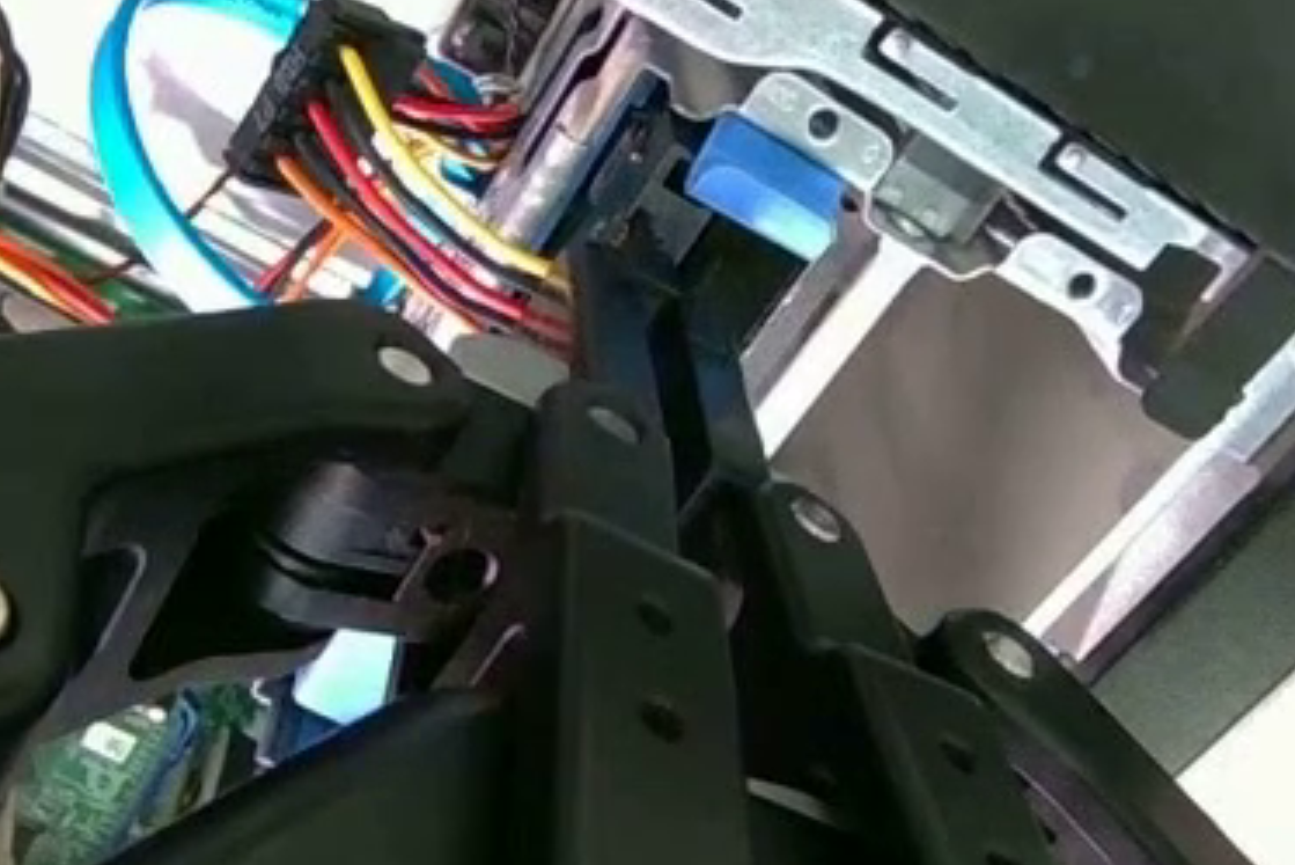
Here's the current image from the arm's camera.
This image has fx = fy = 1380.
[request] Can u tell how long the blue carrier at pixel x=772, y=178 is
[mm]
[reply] 17mm.
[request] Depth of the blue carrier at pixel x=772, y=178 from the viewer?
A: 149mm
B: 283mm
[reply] A
